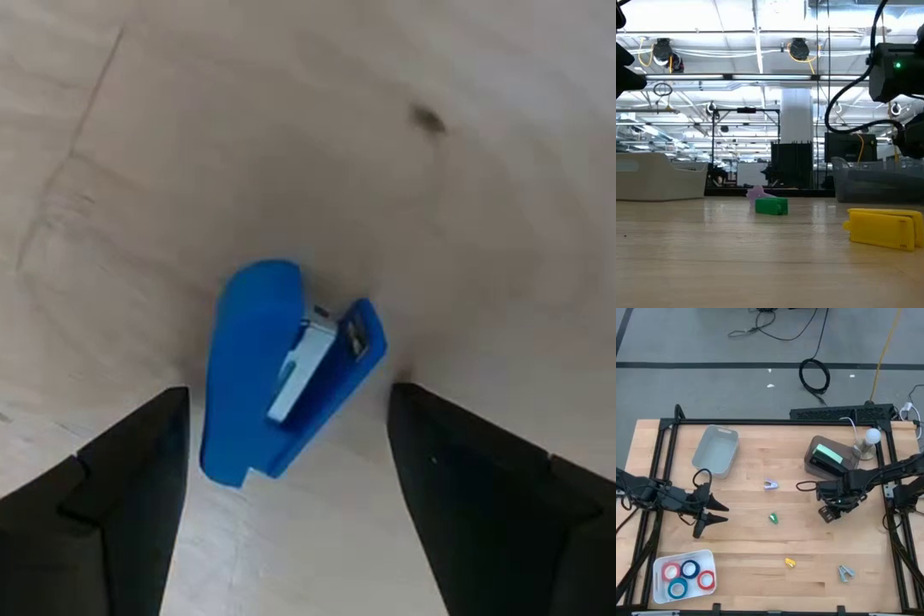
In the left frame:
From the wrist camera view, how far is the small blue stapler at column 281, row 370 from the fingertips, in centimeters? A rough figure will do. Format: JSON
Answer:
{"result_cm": 2}
